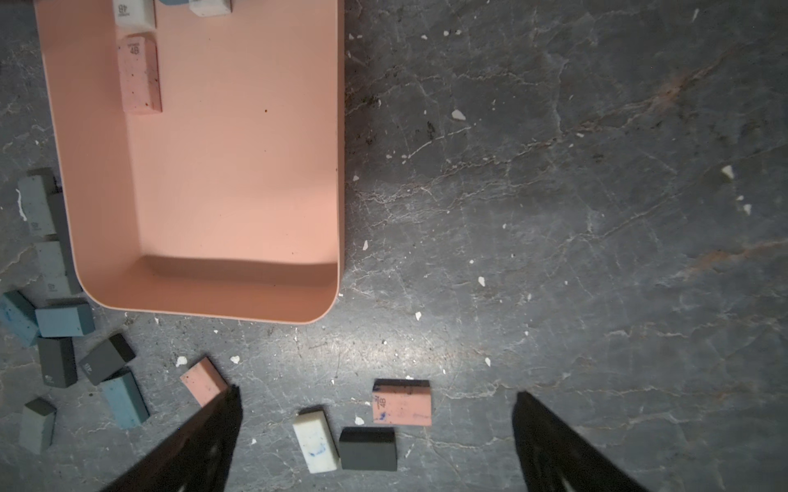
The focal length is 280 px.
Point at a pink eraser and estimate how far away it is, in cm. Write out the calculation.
Location: (138, 65)
Endpoints: (119, 76), (158, 73)
Size in pixels = sqrt((158 - 119)^2 + (76 - 73)^2) = 39 px
Actual size: about 2.7 cm
Distance = focal length * actual size / size in pixels = 280 * 2.7 / 39 = 19.4 cm
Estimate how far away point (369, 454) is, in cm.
21.9
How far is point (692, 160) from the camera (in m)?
0.172
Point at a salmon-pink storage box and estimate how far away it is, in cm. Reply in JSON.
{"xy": [206, 199], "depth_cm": 21.2}
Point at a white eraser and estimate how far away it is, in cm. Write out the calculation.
Location: (310, 426)
Endpoints: (301, 448), (332, 437)
Size in pixels = sqrt((332 - 301)^2 + (448 - 437)^2) = 33 px
Actual size: about 2.7 cm
Distance = focal length * actual size / size in pixels = 280 * 2.7 / 33 = 22.9 cm
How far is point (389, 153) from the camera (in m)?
0.191
